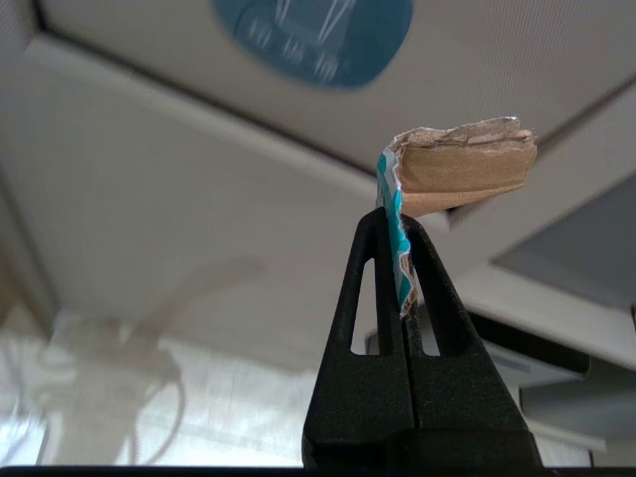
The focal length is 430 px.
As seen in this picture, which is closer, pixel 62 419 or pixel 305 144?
pixel 305 144

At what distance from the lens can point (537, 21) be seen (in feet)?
0.621

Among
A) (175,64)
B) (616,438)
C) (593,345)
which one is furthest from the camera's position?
(616,438)

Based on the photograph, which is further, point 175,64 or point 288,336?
point 288,336

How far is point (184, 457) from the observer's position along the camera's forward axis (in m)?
0.701

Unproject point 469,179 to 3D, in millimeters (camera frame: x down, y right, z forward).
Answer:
(-18, 47, 133)

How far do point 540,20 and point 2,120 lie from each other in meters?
0.345

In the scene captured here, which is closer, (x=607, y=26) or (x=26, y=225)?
(x=607, y=26)

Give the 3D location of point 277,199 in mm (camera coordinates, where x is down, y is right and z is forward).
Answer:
(-30, -31, 338)

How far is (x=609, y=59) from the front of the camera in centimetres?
19.5

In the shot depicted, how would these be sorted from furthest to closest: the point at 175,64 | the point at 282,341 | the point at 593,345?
the point at 282,341 > the point at 593,345 > the point at 175,64

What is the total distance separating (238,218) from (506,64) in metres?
0.236

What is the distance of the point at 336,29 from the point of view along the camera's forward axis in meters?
0.219

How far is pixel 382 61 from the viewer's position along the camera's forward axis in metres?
0.230

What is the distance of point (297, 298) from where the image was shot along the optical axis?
1.583 feet

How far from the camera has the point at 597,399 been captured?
0.718 meters

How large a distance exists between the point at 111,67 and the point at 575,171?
29.1 cm

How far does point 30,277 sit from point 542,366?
69.7 centimetres

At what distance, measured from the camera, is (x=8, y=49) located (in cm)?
26.5

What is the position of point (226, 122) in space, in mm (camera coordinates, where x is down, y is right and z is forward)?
(-77, -60, 295)

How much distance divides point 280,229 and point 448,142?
0.256 m

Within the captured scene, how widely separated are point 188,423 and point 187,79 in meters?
0.613

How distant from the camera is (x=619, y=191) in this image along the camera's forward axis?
1.106 feet
